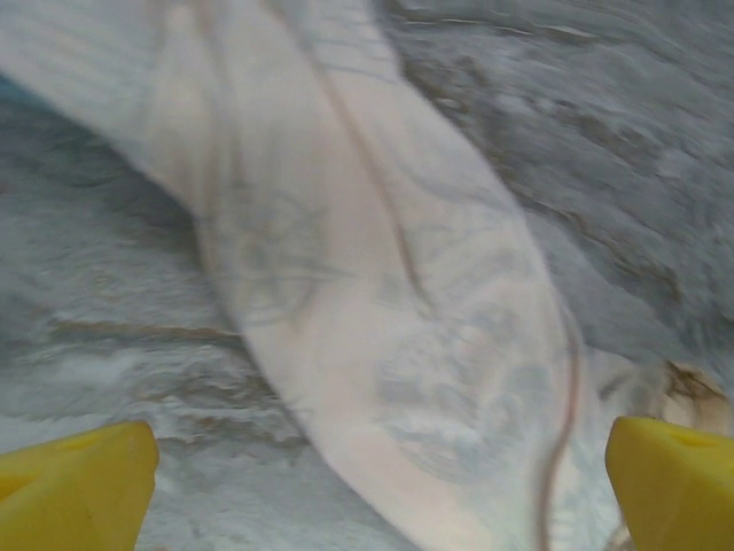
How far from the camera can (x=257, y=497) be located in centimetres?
23.6

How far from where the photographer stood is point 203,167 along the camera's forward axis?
0.195 m

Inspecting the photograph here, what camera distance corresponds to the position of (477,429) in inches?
11.20

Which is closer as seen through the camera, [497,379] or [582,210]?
[497,379]

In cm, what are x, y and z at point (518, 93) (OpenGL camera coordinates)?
(12.0, 14.9, -36.6)

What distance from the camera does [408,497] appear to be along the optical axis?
26.1 cm

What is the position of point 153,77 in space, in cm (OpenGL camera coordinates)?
(-9.0, 8.2, -18.3)

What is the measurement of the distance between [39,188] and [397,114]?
193 millimetres

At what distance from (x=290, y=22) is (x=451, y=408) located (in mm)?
229

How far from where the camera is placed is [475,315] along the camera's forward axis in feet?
0.961

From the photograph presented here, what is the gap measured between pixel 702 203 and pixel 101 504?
49.5cm

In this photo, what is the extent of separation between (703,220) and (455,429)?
314mm

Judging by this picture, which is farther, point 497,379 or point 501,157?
point 501,157

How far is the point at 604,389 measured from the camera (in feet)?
1.062

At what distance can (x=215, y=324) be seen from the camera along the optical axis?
9.83 inches

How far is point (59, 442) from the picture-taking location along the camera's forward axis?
81 millimetres

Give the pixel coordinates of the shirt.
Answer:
[379, 323]

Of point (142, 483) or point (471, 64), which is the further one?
point (471, 64)
